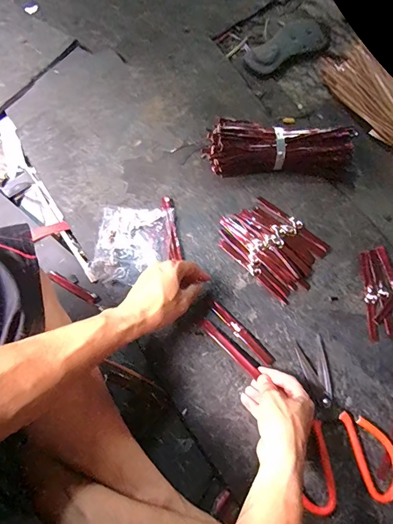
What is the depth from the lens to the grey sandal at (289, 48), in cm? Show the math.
Edge pixels: (244, 65), (322, 30)
Physical size parallel to the image plane: about 18.2 cm
Size in pixels = sqrt((322 - 244)^2 + (65 - 30)^2) = 85 px
Focal length: about 370 px
Distance = focal length * physical size / size in pixels = 370 * 18.2 / 85 = 79.2 cm
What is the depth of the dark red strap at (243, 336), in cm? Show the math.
Edge pixels: (212, 304), (273, 363)
Physical size parallel to the image plane: about 12.9 cm
Size in pixels = sqrt((273 - 212)^2 + (363 - 304)^2) = 85 px
Distance = focal length * physical size / size in pixels = 370 * 12.9 / 85 = 56.2 cm
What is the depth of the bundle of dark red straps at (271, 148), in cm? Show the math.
Edge pixels: (204, 148), (351, 158)
Physical size parallel to the image plane: about 25.6 cm
Size in pixels = sqrt((351 - 204)^2 + (158 - 148)^2) = 147 px
Distance = focal length * physical size / size in pixels = 370 * 25.6 / 147 = 64.4 cm
